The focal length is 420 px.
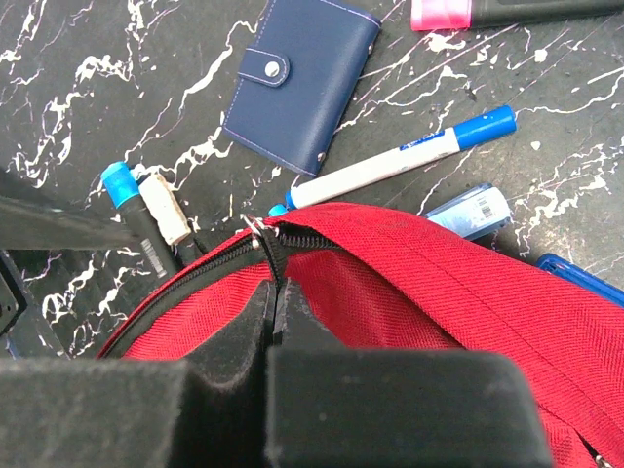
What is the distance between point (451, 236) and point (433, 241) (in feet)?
0.05

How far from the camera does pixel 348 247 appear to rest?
140 millimetres

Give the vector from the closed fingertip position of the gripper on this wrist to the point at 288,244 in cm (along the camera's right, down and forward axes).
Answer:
(0.3, -1.6, -0.3)

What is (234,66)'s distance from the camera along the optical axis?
307 millimetres

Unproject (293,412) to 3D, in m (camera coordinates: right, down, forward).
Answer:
(-0.001, 0.013, 0.031)

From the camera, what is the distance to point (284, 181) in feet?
0.98

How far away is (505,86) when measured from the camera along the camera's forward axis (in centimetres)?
24.2

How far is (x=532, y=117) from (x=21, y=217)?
25.7 cm

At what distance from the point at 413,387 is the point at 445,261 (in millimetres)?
128

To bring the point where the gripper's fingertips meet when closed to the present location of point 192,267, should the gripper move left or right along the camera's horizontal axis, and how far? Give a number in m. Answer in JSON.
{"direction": "left", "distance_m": 0.034}

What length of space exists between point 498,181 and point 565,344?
0.11 metres

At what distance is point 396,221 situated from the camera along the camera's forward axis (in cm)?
16.2

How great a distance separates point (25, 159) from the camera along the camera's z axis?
0.40m

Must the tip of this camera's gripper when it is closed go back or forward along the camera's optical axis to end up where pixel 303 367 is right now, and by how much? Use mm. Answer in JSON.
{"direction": "back", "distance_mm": 116}

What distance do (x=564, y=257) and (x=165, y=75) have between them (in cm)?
30.6

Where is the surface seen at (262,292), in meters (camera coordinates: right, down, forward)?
(-0.015, 0.017, 0.125)

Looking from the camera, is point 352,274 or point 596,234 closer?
point 352,274

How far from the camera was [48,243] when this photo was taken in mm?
187

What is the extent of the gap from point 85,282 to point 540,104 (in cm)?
38.3

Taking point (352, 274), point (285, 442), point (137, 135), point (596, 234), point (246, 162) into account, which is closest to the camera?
point (285, 442)

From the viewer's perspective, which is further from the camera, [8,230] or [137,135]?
[137,135]

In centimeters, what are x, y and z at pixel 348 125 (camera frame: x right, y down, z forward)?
(2.4, -7.1, 27.8)

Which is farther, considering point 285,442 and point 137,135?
point 137,135

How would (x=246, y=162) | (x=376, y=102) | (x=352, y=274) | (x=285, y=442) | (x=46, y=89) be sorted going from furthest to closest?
(x=46, y=89), (x=246, y=162), (x=376, y=102), (x=352, y=274), (x=285, y=442)

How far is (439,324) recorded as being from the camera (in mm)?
160

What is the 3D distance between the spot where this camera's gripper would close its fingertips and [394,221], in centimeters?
5.1

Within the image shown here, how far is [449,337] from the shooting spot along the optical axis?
159mm
